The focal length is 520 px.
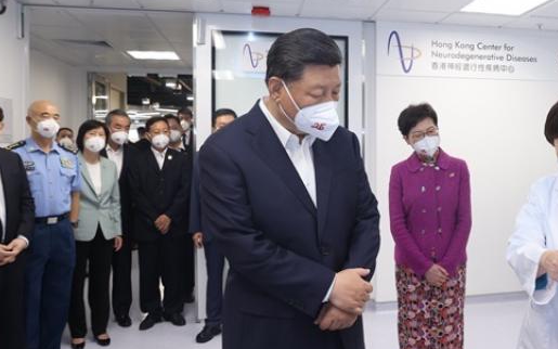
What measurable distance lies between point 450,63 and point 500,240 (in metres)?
1.86

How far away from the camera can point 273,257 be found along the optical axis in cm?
141

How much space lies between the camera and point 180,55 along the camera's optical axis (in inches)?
285

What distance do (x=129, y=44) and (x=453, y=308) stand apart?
209 inches

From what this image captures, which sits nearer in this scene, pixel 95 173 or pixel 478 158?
pixel 95 173

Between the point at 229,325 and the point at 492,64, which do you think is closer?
the point at 229,325

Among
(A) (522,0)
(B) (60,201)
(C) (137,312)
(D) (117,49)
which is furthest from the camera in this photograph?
(D) (117,49)

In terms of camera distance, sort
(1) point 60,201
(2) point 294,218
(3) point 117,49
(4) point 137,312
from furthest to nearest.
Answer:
(3) point 117,49 > (4) point 137,312 > (1) point 60,201 > (2) point 294,218

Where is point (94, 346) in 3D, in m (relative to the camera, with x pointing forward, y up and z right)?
(4.13, -1.32, -1.39)

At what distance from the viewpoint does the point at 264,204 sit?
58.5 inches

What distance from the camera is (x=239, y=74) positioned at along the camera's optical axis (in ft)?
16.4

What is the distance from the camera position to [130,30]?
19.2 ft

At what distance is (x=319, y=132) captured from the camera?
1.58 meters

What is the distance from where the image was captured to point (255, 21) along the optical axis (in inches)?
196

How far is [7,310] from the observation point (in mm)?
3116

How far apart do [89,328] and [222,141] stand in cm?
372

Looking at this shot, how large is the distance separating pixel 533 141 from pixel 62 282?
4480 millimetres

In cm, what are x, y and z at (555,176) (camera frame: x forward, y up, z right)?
(187, -1, 105)

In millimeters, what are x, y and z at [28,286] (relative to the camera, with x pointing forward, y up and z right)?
(3468, -715, -1562)

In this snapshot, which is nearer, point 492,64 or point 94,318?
point 94,318

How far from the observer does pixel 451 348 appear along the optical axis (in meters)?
2.66

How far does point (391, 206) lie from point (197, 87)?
8.76ft

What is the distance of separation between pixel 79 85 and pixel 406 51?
17.8ft
